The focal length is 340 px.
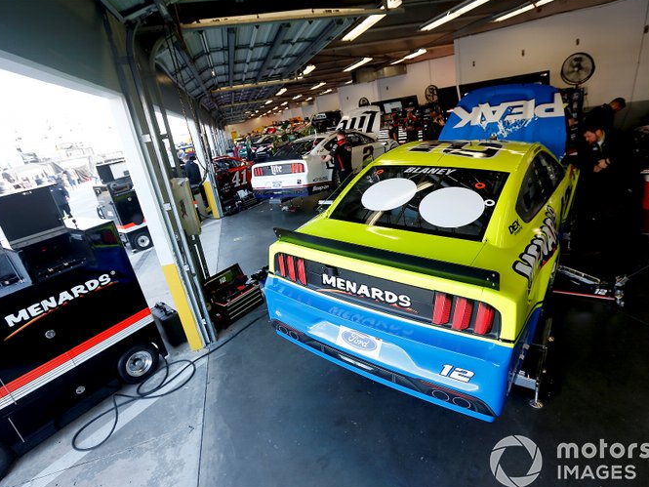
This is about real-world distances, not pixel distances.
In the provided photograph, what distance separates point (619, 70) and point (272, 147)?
39.1 feet

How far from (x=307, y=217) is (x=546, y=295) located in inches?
220

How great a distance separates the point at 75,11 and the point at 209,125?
17646mm

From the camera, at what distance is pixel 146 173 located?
305cm

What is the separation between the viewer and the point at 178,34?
11.9ft

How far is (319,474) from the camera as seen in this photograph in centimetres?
208

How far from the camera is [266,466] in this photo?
220cm

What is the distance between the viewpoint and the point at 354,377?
279 centimetres

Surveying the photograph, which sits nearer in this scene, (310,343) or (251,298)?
(310,343)

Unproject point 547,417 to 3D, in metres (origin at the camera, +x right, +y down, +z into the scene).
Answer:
(1.50, 1.16, 2.21)

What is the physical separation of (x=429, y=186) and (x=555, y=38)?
11073 millimetres

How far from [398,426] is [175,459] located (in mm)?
1565

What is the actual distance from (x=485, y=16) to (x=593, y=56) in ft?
11.9

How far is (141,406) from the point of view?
291 cm

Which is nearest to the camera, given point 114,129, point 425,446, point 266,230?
point 425,446

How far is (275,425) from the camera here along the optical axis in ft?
8.15

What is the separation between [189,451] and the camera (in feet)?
7.93

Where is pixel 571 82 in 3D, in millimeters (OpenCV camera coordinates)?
(7396, -4811, 9885)

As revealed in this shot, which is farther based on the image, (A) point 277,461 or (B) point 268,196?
(B) point 268,196

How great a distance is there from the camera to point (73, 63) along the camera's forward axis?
2.10m

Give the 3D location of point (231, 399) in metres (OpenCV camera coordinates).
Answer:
(-0.76, 1.28, 2.80)

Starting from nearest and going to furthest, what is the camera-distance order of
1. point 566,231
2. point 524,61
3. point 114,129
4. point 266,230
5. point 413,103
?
point 114,129 → point 566,231 → point 266,230 → point 524,61 → point 413,103

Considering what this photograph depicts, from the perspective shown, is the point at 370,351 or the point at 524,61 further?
the point at 524,61
